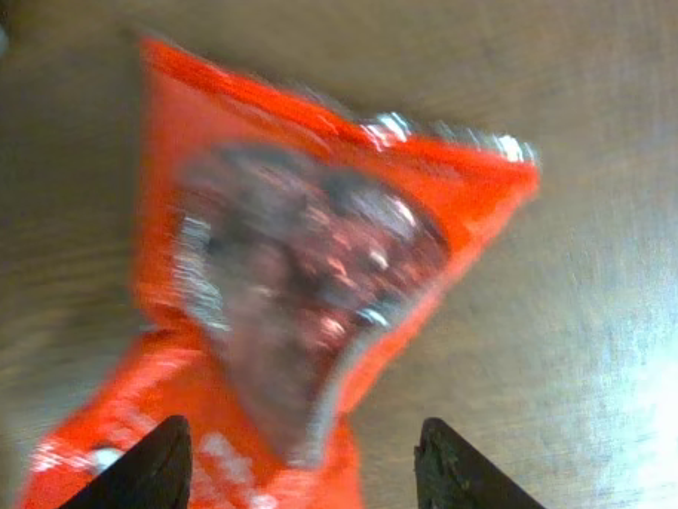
the snack packet near 324,214 lateral displacement from the fingertips (mm; count right as positive) = 7
forward end effector travel left to the snack packet near 324,214 (mm) = 73
in-hand camera vertical offset from the tool axis to the snack packet near 324,214 (mm; positive means down) = -23
